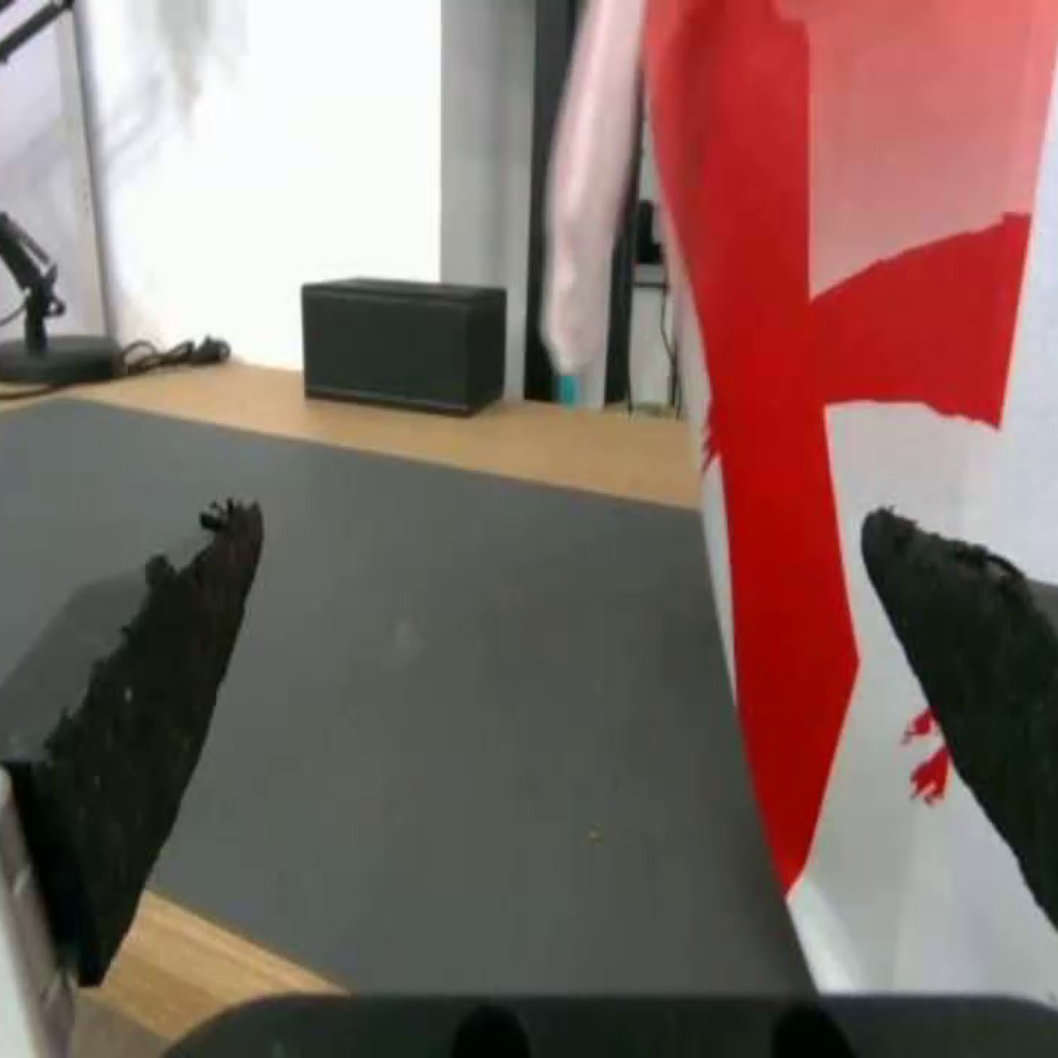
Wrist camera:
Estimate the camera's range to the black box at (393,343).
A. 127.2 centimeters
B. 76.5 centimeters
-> B.
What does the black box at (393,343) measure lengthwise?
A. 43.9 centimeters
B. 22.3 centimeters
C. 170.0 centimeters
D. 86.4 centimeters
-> B.
